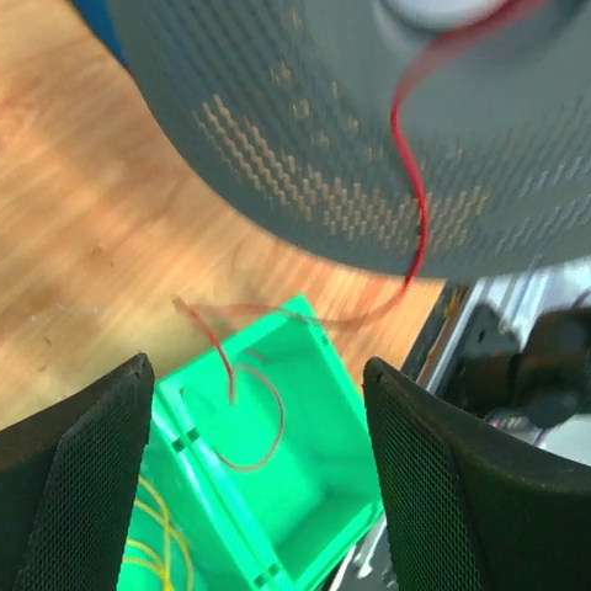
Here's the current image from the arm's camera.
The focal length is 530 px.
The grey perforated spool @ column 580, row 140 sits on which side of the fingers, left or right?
Right for the grey perforated spool @ column 580, row 140.
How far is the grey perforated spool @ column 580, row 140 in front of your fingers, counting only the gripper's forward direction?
0.048 m ahead.
